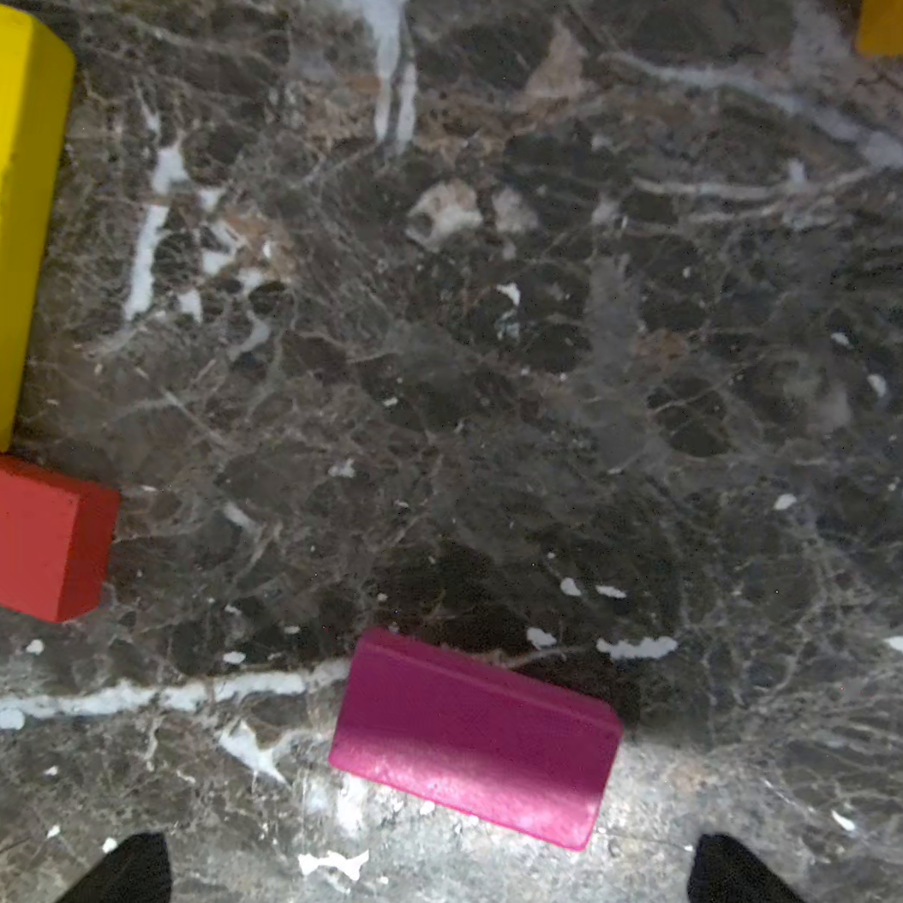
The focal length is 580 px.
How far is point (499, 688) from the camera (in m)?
0.125
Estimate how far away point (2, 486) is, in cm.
13.2
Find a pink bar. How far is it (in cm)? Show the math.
Pixel: (474, 735)
Endpoints: (344, 691), (607, 782)
Apparent span = √((607 - 344)² + (782 - 691)²) = 278 px
Real span ≈ 6.0 cm
Distance from the camera = focal length × real span / apparent span = 580 × 6.0 / 278 = 12.5 cm
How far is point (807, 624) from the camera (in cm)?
13.1
